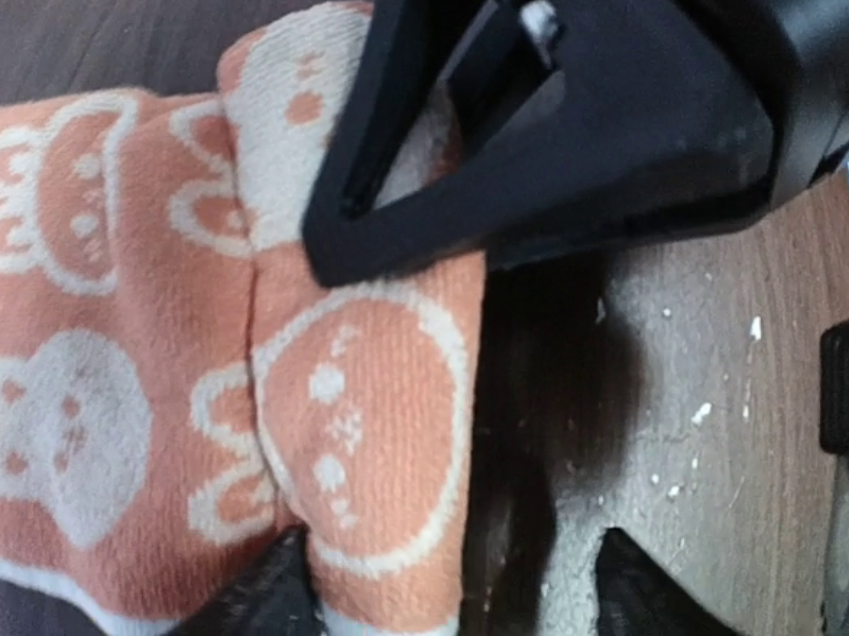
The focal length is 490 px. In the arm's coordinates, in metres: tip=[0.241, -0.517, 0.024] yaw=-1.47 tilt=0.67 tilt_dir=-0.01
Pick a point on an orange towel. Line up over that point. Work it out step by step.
Orange towel: pixel (184, 401)
Spot straight below the gripper: (454, 555)
Offset right in the picture ≈ -0.053 m
Offset up in the picture ≈ 0.031 m
Picture right, in the arm's axes = (cos(yaw), sin(yaw)) = (cos(-1.47), sin(-1.47)) = (0.101, -0.995)
Picture up, in the arm's axes = (-sin(yaw), cos(yaw)) = (0.995, 0.101)
Move = offset right · picture right + offset up · picture up = -0.053 · (0.101, -0.995) + 0.031 · (0.995, 0.101) = (0.025, 0.056) m
Goal = tip + move = (0.241, -0.517) + (0.025, 0.056) = (0.266, -0.461) m
Length of the move = √(0.025² + 0.056²) = 0.061 m
Already lined up (within 0.02 m)? 0.061 ≥ 0.02, so no
